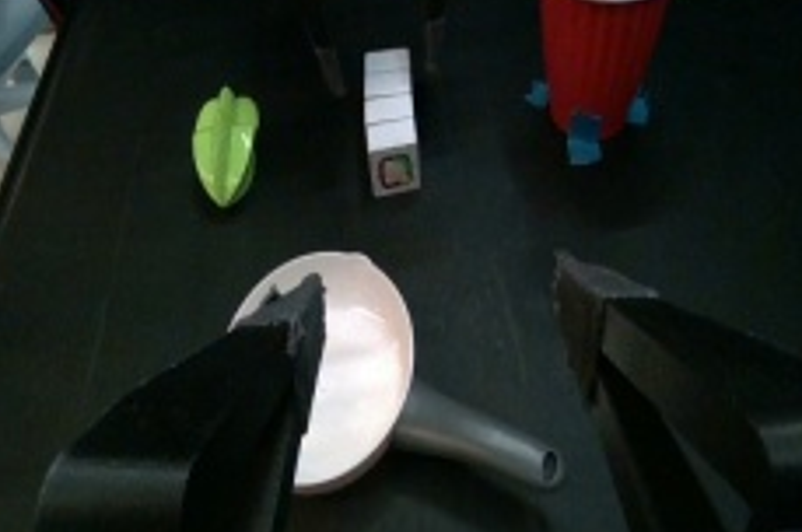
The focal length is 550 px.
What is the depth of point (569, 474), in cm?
28.9
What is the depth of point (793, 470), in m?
0.07
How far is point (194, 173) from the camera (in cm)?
43.7
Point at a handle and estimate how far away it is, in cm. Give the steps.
Position in the image: (429, 421)
Edge pixels: (404, 412), (560, 475)
Apparent size = √((560 − 404)² + (475 − 412)²) = 168 px
Real size ≈ 8.1 cm
Distance = focal length × real size / apparent size = 550 × 8.1 / 168 = 26.5 cm
